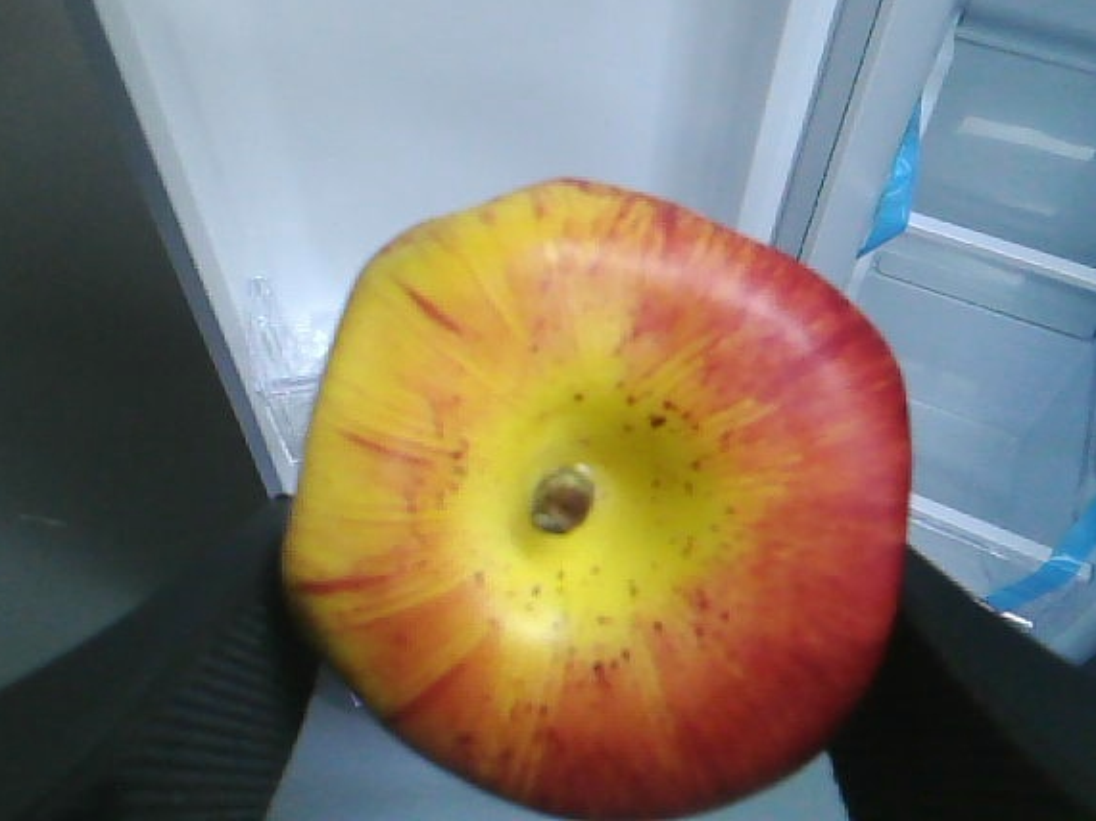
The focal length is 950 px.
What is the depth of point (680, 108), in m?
0.478
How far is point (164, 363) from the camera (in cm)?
143.7
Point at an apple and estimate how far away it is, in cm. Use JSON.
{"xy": [594, 547], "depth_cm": 9.5}
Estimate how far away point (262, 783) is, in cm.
7.0
